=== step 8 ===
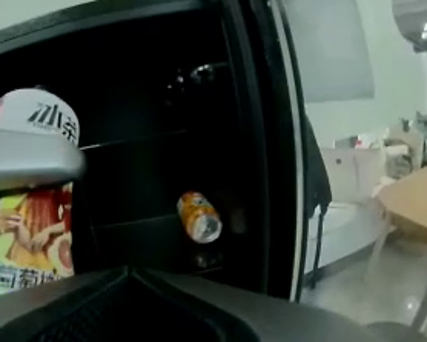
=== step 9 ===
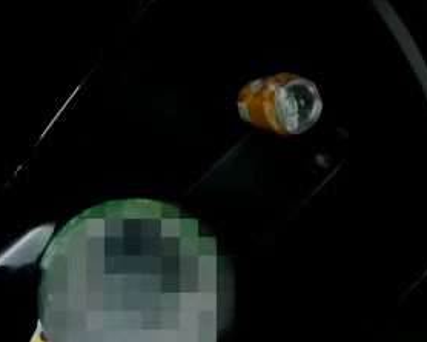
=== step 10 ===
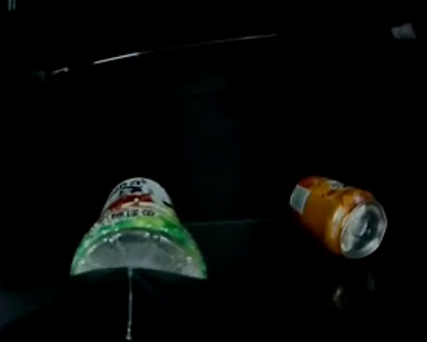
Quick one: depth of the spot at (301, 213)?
28.2 centimetres
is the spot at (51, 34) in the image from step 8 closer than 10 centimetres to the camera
No
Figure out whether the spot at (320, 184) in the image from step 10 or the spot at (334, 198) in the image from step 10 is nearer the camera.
The spot at (334, 198) in the image from step 10
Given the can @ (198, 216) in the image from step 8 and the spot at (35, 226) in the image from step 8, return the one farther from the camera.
The can @ (198, 216) in the image from step 8
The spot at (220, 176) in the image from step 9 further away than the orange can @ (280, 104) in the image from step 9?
Yes
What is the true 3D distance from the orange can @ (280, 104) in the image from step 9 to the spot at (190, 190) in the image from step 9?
21.1 centimetres
